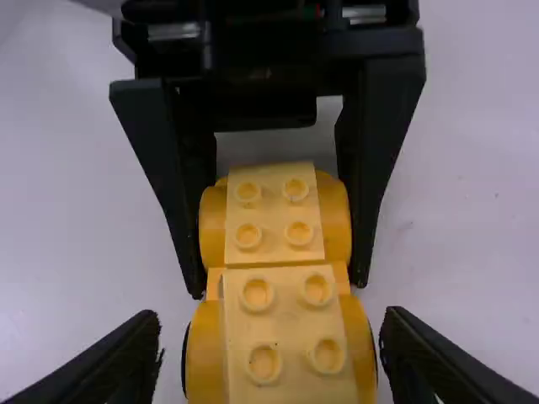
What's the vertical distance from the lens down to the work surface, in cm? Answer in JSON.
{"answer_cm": 13.6}

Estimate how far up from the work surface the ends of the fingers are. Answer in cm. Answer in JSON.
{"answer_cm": 3.7}

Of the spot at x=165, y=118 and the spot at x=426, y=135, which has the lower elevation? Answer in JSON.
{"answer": "spot at x=426, y=135"}

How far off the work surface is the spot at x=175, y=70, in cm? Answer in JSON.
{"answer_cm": 6.7}

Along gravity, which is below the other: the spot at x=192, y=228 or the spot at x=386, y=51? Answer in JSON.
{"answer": "spot at x=192, y=228"}

